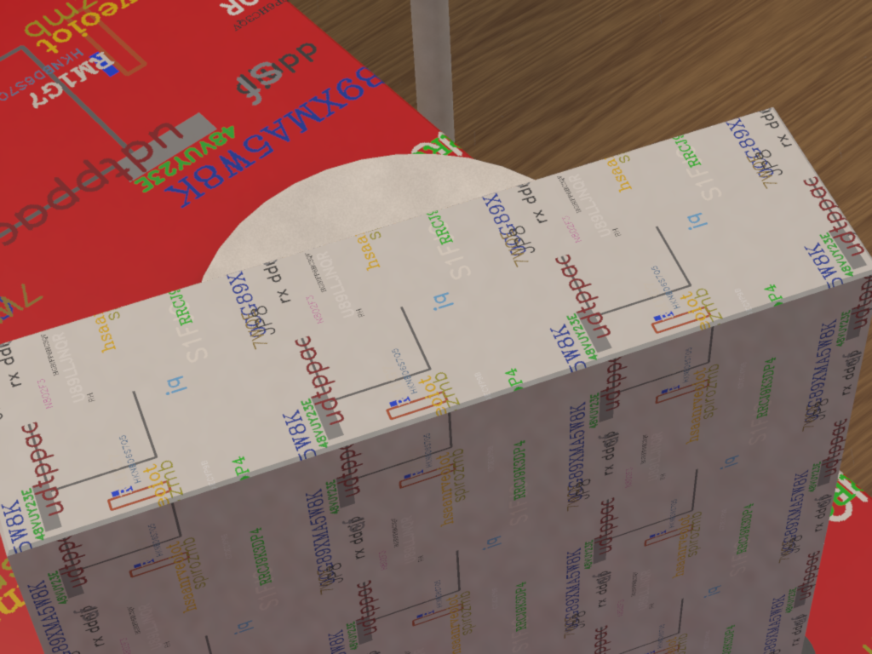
the point at x=243, y=266 range from camera: 0.876 m.
spatial distance the point at x=318, y=221 to the point at x=142, y=470: 0.447 m.
d(the point at x=206, y=168, the point at x=243, y=266): 0.076 m.
